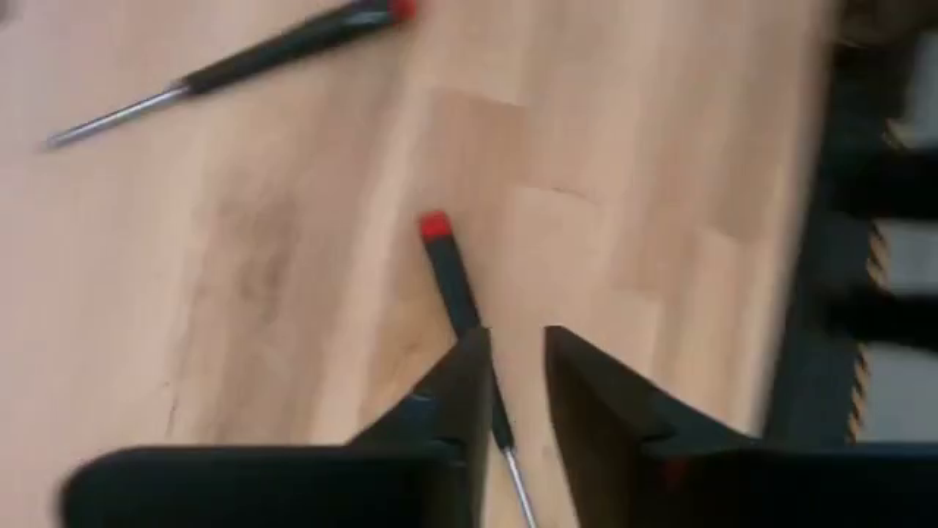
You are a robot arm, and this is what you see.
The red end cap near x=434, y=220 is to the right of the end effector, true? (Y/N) N
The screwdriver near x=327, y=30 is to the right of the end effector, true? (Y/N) N
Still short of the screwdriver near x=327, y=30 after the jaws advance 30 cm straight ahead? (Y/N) N
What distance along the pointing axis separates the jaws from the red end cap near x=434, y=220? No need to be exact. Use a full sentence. The approach depth from the fingertips to the red end cap near x=434, y=220 is about 11 cm.
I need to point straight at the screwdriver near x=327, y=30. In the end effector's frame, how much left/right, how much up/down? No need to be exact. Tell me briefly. You'd move 7 cm left and 8 cm up.
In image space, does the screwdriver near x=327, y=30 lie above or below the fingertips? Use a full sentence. The screwdriver near x=327, y=30 appears above the fingertips in the image.
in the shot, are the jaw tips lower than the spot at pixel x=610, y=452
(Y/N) N.
